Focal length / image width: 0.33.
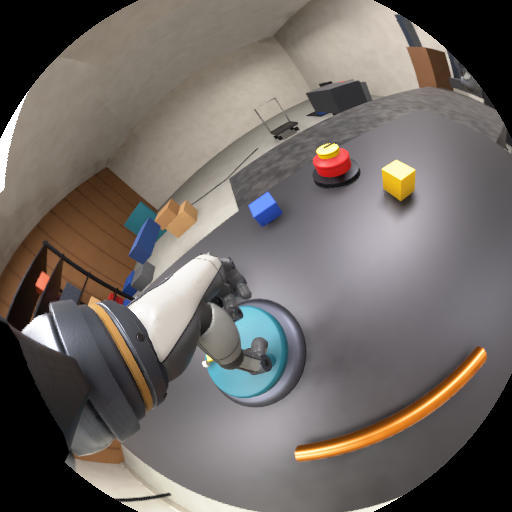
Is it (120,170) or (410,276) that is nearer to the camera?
(410,276)

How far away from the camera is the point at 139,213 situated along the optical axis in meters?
3.43

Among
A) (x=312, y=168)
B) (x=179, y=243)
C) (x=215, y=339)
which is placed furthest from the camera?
(x=179, y=243)

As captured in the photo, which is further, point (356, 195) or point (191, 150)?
point (191, 150)

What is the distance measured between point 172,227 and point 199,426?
3232mm

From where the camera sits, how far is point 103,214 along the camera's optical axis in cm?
400.7

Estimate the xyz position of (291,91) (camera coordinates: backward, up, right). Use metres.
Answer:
(-4.598, 6.880, 1.485)

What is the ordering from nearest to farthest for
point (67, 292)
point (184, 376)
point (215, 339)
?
point (215, 339) < point (184, 376) < point (67, 292)

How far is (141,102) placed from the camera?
9.157ft

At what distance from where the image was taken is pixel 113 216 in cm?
441.8

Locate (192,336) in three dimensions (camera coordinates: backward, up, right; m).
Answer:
(-0.073, -0.040, -0.031)

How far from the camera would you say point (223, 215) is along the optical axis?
8.178 feet

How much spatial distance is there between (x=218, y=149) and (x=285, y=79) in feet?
14.25

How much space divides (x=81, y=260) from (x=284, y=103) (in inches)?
353.41

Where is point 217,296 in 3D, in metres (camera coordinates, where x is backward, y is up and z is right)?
(-0.174, -0.043, -0.041)

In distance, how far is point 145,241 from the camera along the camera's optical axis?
66.61 inches

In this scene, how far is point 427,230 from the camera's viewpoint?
169mm

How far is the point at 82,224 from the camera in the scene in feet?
10.16

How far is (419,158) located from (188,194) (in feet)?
17.64

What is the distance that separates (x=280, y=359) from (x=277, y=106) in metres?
8.05

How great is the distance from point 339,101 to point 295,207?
196.6 cm

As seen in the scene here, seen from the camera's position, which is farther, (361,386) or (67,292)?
(67,292)

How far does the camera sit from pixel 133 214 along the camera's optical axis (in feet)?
11.11
